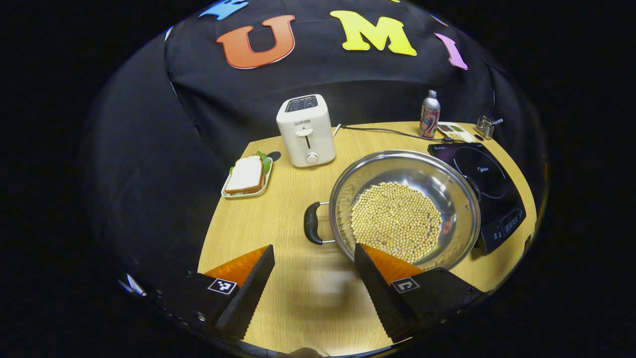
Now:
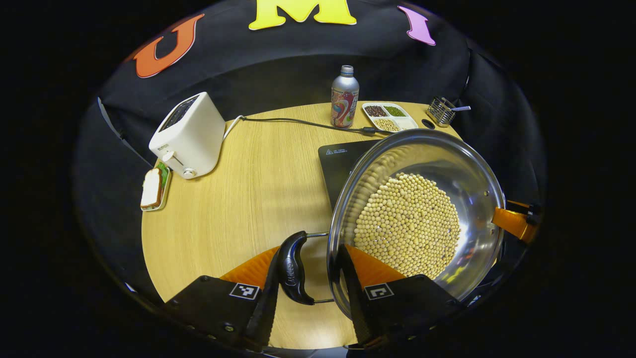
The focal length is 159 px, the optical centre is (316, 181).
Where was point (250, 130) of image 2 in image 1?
[355, 135]
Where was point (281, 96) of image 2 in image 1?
[371, 113]
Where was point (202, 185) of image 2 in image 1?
[318, 173]
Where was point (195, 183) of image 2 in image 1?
[309, 171]
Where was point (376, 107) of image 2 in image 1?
[443, 125]
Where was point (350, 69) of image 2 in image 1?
[433, 93]
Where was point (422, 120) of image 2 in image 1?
[474, 135]
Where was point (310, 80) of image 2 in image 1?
[393, 102]
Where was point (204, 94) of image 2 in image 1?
[319, 96]
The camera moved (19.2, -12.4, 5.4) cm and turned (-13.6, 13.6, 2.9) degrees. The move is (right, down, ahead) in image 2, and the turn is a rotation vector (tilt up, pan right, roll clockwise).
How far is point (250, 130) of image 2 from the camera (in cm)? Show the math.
In image 1: (355, 135)
Lens distortion: too large to triangulate
Depth by eye ≈ 40.2 cm
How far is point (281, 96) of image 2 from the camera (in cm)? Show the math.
In image 1: (371, 113)
Lens distortion: too large to triangulate
Depth by eye ≈ 45.4 cm
